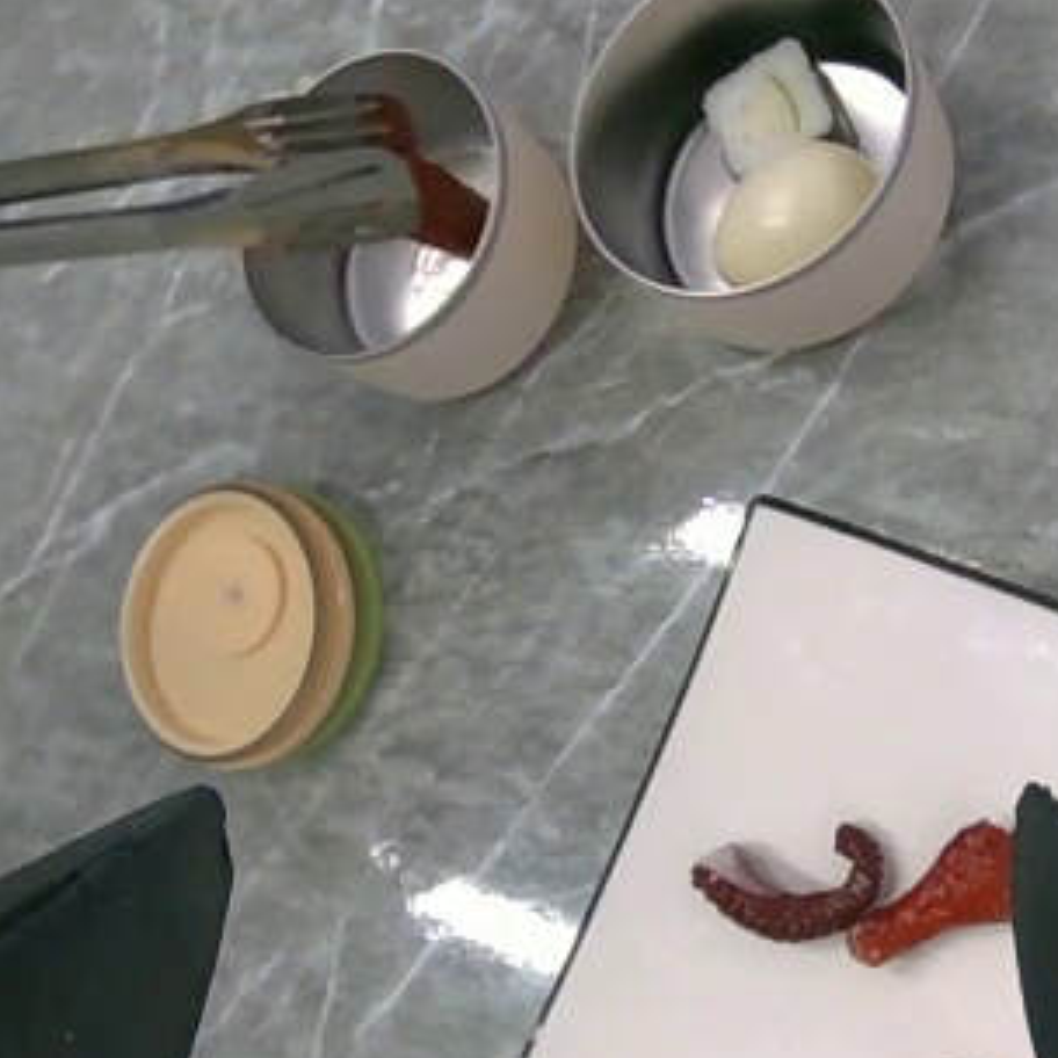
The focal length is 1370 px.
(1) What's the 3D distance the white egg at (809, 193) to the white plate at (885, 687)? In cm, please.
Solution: It comes to 15.9 cm.
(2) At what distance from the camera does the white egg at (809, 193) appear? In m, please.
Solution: 0.436 m from the camera.
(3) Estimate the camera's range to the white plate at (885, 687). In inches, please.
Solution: The camera is 17.2 in from the white plate at (885, 687).
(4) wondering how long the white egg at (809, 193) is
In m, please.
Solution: Around 0.058 m, longest side.
